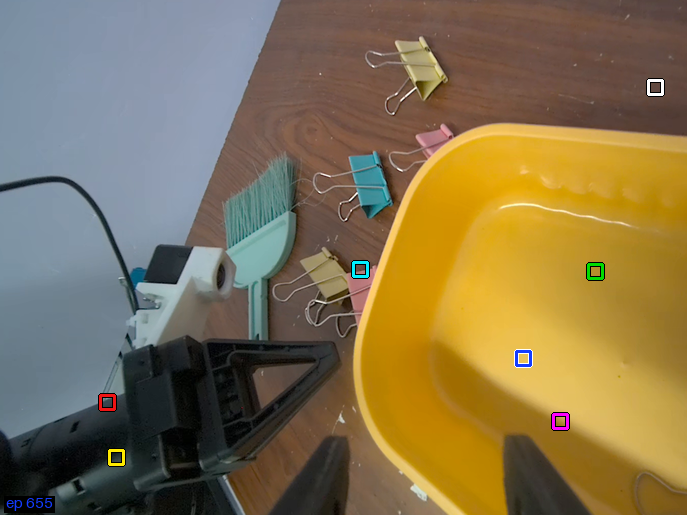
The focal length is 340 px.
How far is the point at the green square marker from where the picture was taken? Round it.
0.17 meters
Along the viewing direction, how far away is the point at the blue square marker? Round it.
0.19 meters
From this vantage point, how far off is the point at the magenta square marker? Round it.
0.17 meters
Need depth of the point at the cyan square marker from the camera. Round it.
0.30 meters
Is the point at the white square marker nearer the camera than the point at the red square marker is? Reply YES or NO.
YES
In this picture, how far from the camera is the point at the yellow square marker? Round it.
0.21 meters
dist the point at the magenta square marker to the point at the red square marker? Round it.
0.26 meters
